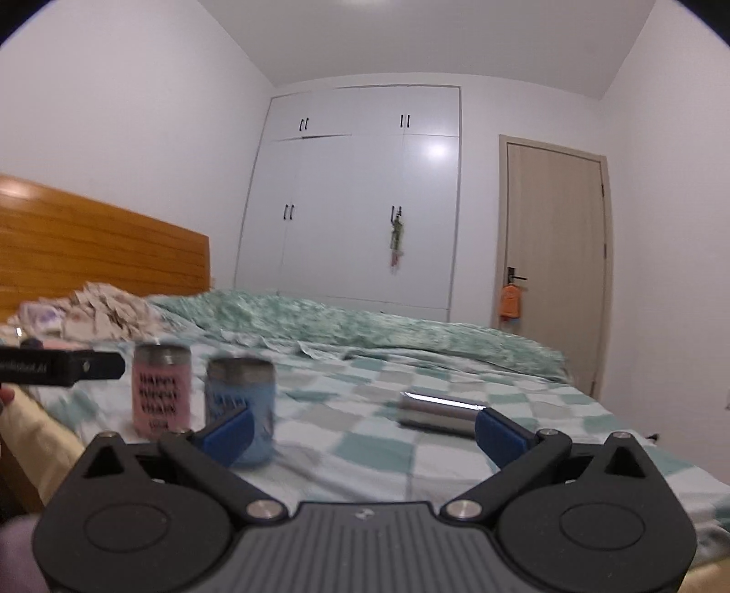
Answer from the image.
* **the blue cup at (x=261, y=410) or the steel cup at (x=440, y=413) farther away:** the steel cup
* **pixel (x=164, y=240) depth value:** 1.8 m
* **measured distance the steel cup at (x=440, y=413) to the blue cup at (x=261, y=410):** 0.3 m
* **pixel (x=251, y=78) → pixel (x=468, y=180) length:** 2.2 m
* **direct distance pixel (x=534, y=143)–pixel (x=164, y=240):** 2.8 m
* **greater camera distance (pixel (x=468, y=180), pixel (x=268, y=268)):** pixel (x=268, y=268)
* **straight-line distance pixel (x=268, y=268) to pixel (x=249, y=65):** 2.0 m
